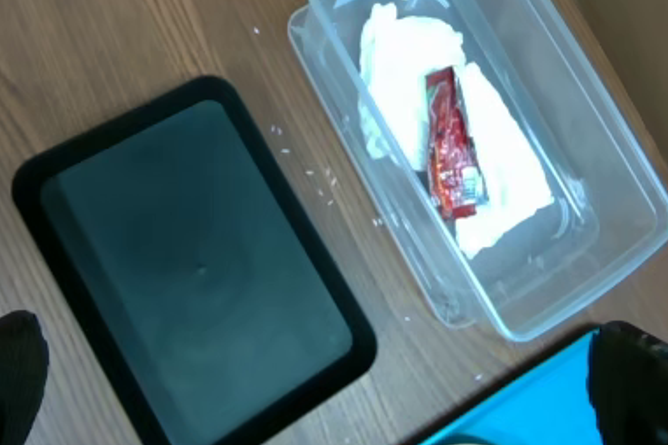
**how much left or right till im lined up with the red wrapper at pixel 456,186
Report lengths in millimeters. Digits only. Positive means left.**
-118

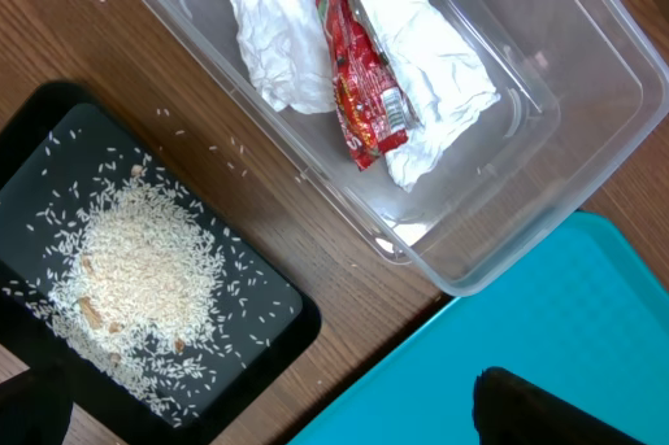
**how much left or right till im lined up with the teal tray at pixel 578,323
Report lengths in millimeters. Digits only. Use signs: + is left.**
-278

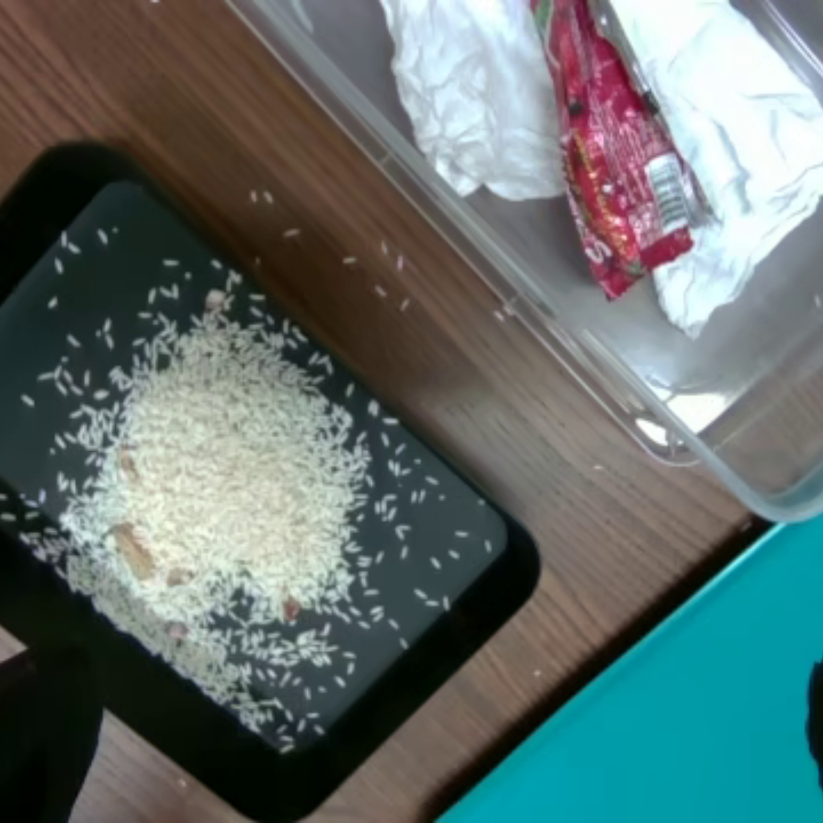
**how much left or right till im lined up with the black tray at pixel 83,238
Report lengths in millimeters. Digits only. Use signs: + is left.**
168

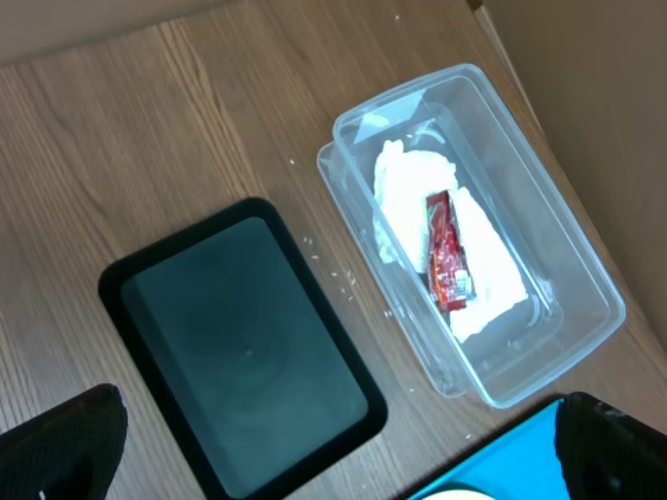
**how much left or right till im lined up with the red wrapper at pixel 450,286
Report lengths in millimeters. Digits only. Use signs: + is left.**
-118

